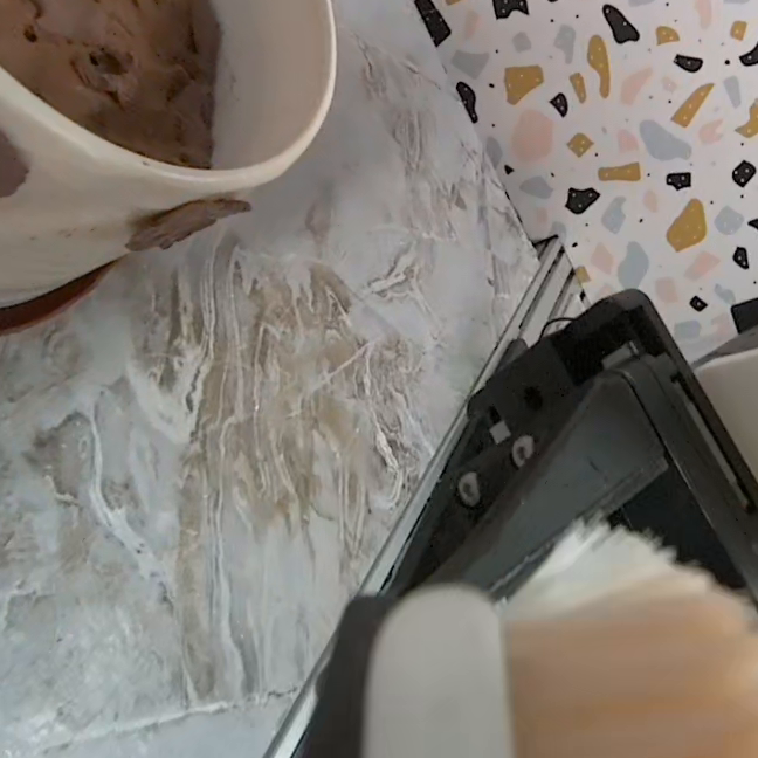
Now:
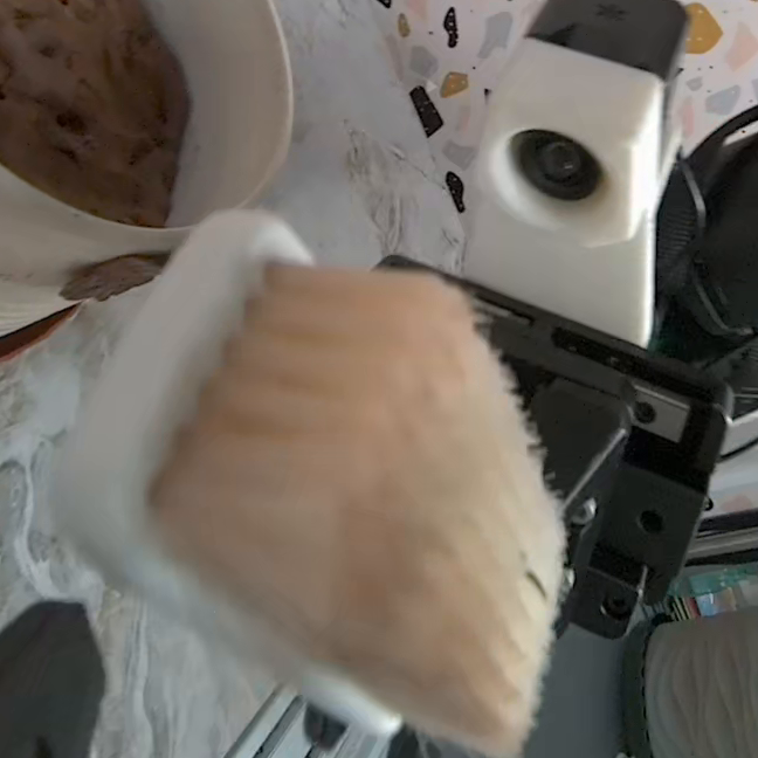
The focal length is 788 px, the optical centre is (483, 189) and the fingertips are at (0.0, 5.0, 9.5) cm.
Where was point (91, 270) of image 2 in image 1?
[155, 220]
